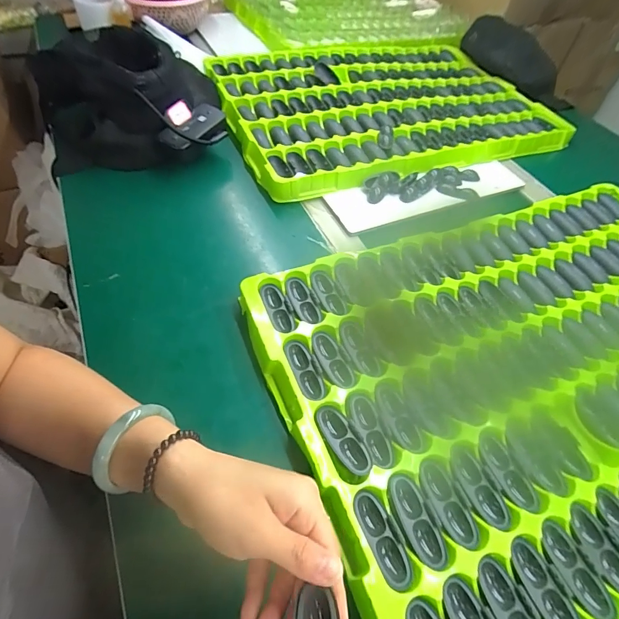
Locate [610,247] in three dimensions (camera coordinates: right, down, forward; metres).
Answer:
(0.404, -0.083, 0.504)

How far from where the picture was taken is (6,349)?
0.298m

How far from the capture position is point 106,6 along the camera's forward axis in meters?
0.732

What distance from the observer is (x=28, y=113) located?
1136 millimetres

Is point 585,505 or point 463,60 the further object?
point 463,60

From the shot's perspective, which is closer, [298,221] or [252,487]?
[252,487]

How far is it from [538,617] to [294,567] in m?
0.189

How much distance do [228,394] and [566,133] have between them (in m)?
0.725

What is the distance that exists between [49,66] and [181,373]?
0.493 m

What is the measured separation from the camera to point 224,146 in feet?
1.818

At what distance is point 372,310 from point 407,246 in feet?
0.381

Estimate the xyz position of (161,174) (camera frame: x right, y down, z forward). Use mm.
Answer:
(-213, -194, 543)

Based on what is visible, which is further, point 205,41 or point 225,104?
point 205,41

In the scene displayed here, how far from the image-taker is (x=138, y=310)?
16.15 inches

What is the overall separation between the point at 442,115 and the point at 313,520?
0.692 metres

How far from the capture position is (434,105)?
2.217 ft

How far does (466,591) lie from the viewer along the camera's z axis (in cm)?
27.1

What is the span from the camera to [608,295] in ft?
1.491

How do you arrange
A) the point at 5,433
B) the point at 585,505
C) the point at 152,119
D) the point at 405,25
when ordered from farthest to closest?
the point at 405,25, the point at 152,119, the point at 585,505, the point at 5,433

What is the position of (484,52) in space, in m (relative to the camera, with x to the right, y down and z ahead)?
(0.356, -0.523, 0.765)

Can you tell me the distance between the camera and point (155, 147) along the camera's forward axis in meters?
0.528

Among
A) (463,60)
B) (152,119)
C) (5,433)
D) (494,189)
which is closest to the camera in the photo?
(5,433)

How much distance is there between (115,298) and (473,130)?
612mm
